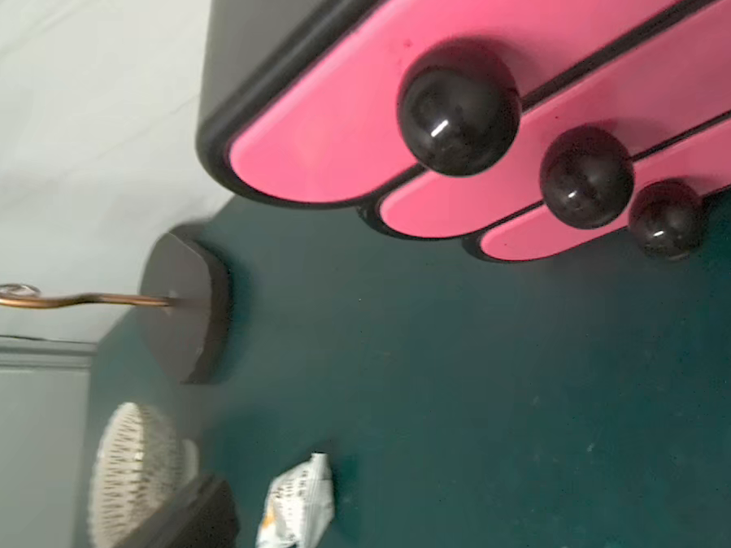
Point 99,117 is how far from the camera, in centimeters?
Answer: 54.2 centimeters
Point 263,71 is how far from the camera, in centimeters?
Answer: 14.6 centimeters
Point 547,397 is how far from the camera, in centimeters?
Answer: 26.9 centimeters
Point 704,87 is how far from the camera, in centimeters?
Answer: 13.9 centimeters
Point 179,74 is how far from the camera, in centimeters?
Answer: 50.9 centimeters
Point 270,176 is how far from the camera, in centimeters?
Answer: 18.1 centimeters
